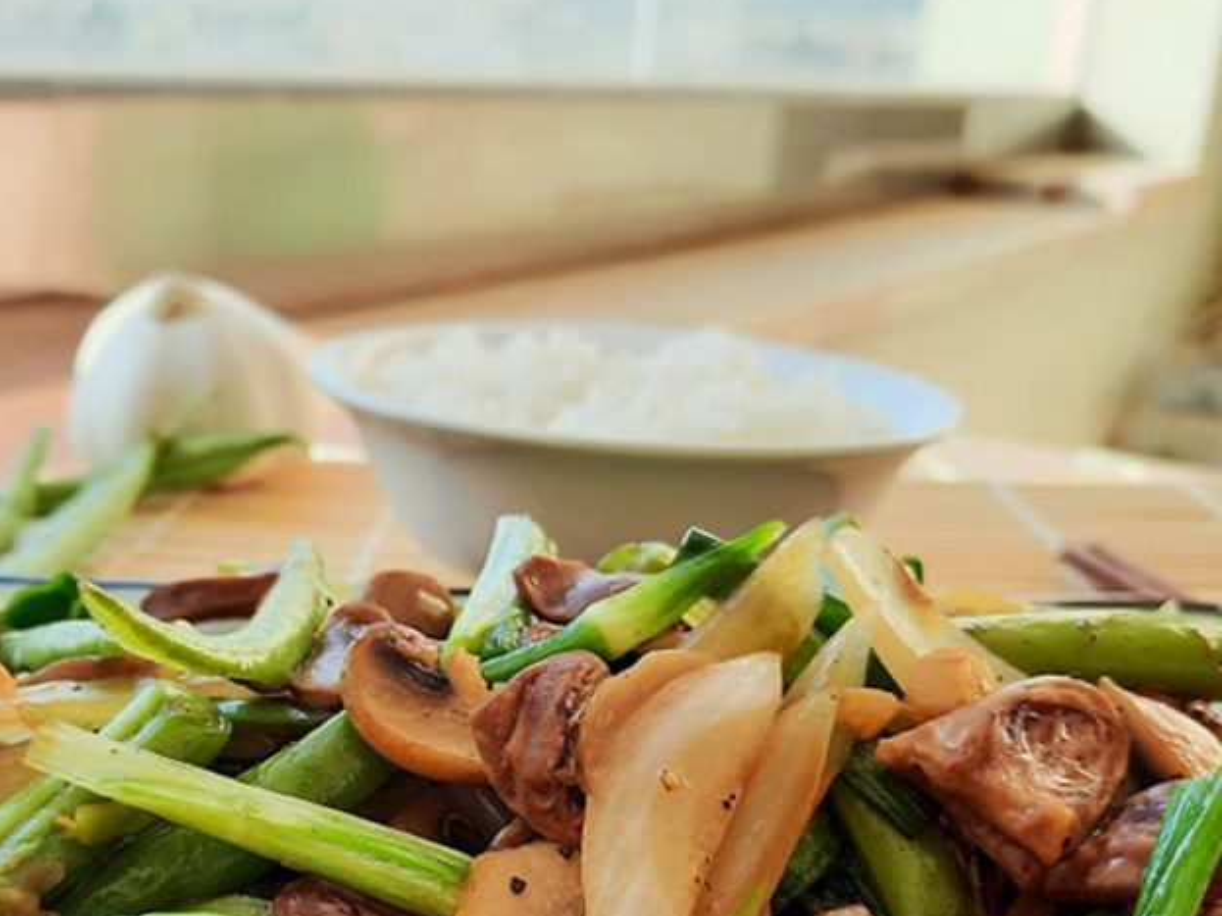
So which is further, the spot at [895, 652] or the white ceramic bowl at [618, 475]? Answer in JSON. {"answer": "white ceramic bowl at [618, 475]"}
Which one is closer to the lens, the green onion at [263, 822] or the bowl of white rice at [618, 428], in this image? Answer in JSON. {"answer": "green onion"}
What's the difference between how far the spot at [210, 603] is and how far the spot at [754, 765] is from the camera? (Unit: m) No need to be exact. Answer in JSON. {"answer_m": 0.07}
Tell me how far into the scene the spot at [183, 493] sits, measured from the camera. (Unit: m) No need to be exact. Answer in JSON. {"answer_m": 0.57}
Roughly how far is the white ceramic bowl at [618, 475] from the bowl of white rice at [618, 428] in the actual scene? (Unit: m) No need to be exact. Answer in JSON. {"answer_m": 0.03}
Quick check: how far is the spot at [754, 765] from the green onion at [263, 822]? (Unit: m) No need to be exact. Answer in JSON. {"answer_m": 0.06}
